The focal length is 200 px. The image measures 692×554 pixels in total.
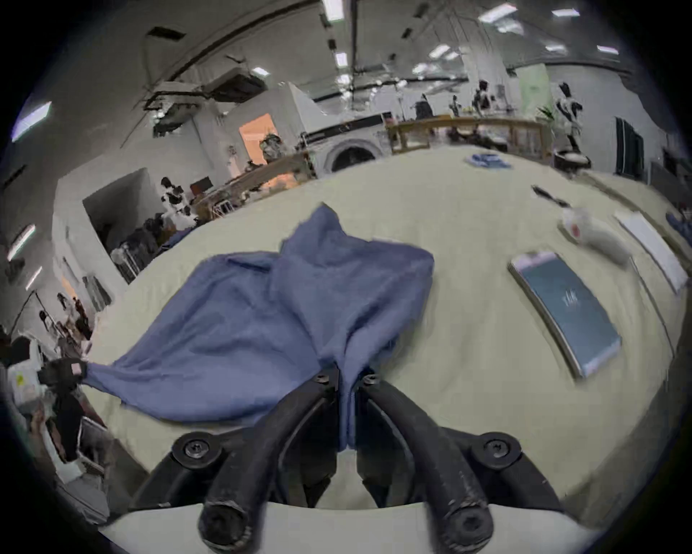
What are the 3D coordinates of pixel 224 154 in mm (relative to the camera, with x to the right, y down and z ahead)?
(-3616, -3667, 4701)

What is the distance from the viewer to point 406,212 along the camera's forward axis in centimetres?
35.0

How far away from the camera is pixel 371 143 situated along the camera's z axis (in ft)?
4.183

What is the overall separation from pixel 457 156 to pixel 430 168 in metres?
0.239

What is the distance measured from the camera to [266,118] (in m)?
4.684

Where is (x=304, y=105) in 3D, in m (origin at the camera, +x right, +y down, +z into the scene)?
(-1.356, -5.532, 5.022)

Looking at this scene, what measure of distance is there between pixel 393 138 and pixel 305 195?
1.028 meters

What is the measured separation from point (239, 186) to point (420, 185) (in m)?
1.681

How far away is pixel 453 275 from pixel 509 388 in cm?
13.2

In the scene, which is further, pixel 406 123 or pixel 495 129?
pixel 495 129

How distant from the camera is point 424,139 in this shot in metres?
2.189

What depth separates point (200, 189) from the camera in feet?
13.759

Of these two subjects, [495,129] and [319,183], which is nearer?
[319,183]

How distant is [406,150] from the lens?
4.441 ft

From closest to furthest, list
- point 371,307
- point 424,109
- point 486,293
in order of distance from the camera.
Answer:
1. point 371,307
2. point 486,293
3. point 424,109

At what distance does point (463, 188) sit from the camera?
0.375 metres

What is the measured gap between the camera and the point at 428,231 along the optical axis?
0.924 feet

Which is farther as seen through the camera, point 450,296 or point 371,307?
point 450,296

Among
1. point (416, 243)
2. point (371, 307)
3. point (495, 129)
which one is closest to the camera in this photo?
point (371, 307)

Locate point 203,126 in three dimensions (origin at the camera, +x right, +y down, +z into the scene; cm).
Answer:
(-423.7, -448.0, 397.4)

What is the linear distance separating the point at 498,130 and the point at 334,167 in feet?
13.332

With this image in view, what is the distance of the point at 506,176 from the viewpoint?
1.272ft

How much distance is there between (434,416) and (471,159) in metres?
0.742
